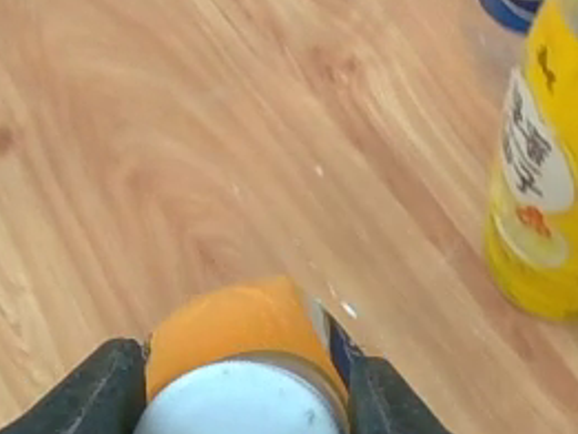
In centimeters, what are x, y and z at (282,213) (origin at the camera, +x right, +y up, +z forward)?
(-0.3, 0.1, 43.7)

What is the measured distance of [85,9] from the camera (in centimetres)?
50.5

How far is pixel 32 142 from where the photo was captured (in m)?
0.474

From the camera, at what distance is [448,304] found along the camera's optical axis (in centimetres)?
40.8

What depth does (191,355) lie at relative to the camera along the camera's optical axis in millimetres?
133

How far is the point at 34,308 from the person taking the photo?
0.435 meters

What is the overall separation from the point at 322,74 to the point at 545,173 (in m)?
0.185

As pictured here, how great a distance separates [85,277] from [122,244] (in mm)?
23

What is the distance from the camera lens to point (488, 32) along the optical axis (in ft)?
1.325

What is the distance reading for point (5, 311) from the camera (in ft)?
1.434

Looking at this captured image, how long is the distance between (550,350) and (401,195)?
9.5 centimetres

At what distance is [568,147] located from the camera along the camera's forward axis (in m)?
0.284

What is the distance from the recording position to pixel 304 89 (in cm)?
46.4

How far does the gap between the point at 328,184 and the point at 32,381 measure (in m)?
0.161

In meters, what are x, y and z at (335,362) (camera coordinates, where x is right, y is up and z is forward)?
(0.007, -0.022, 0.142)

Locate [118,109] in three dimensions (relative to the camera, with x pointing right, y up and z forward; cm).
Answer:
(-8.5, 5.3, 47.5)
